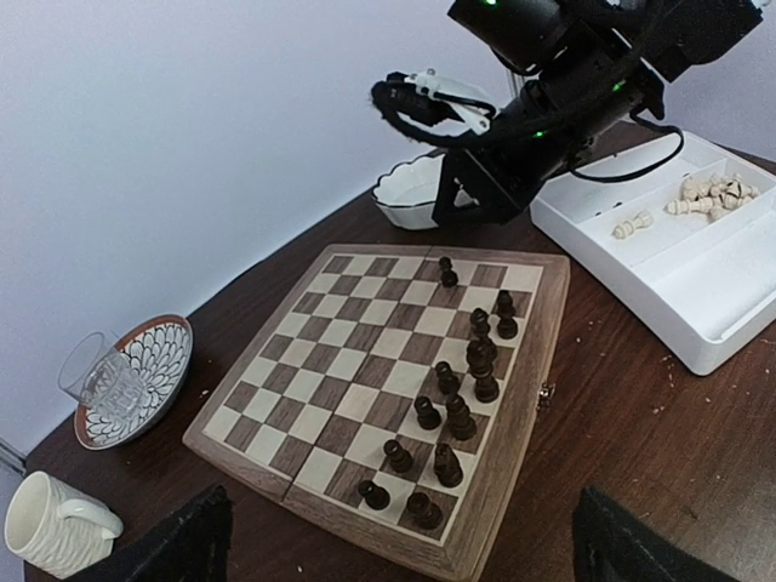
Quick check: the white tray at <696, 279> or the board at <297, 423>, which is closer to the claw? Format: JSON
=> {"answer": "board"}
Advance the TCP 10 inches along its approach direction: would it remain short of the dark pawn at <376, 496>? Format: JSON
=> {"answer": false}
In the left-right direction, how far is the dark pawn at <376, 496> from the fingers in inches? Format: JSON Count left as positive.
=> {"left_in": 0.6}
